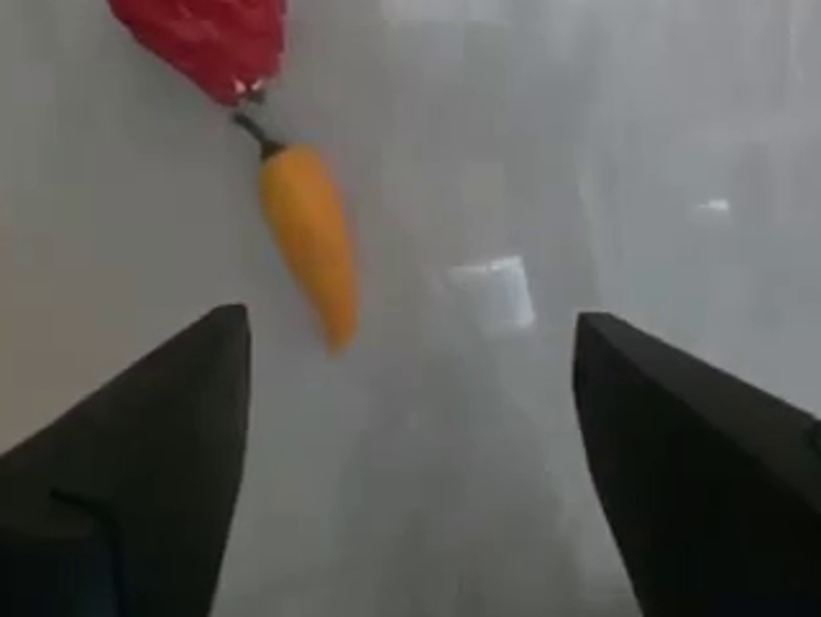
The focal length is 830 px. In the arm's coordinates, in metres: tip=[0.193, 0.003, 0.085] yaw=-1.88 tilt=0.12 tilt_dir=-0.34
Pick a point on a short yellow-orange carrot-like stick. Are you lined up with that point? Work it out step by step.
Short yellow-orange carrot-like stick: at (308, 236)
Going straight down, the gripper lands at: (390, 185)
Error right in the image ≈ -0.019 m
Error up in the image ≈ -0.010 m
Image right, in the arm's axes = (cos(yaw), sin(yaw)) = (cos(-1.88), sin(-1.88)) = (-0.304, -0.953)
Image up, in the arm's axes = (-sin(yaw), cos(yaw)) = (0.953, -0.304)
Move = error right * image right + error up * image up = -0.019 * (-0.304, -0.953) + (-0.010) * (0.953, -0.304) = (-0.004, 0.021) m
New position = tip + move = (0.193, 0.003) + (-0.004, 0.021) = (0.189, 0.024) m
Length of the move = sqrt((-0.004)^2 + 0.021^2) = 0.021 m
Lined up (within 0.02 m)? 0.021 >= 0.02, so no
